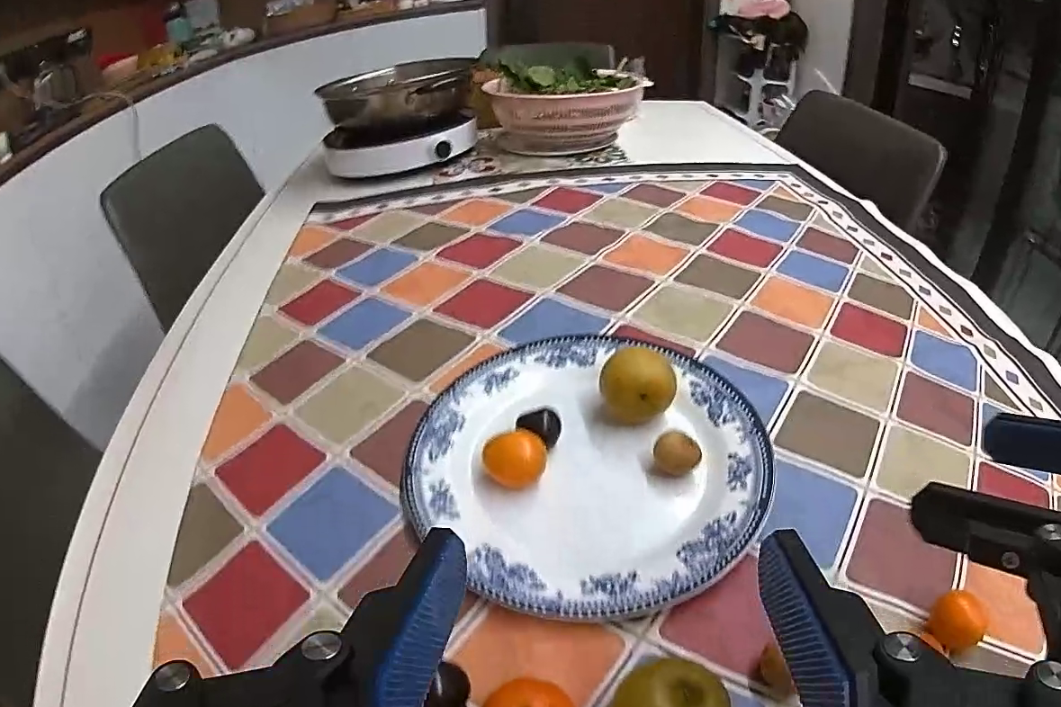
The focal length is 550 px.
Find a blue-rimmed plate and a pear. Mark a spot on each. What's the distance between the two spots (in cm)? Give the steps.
Blue-rimmed plate: pixel (618, 577), depth ~ 26.5 cm
Pear: pixel (636, 386), depth ~ 33.2 cm
Offset across the image ~ 9.7 cm
Depth offset = 33.2 - 26.5 = 6.7 cm
Distance = sqrt(offset across the image**2 + depth offset**2) = sqrt(9.7**2 + 6.7**2) = 11.8 cm
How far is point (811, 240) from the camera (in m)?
0.581
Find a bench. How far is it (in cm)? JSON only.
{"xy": [195, 326], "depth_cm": 44.7}
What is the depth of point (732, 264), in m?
0.527
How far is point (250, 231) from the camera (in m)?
0.614
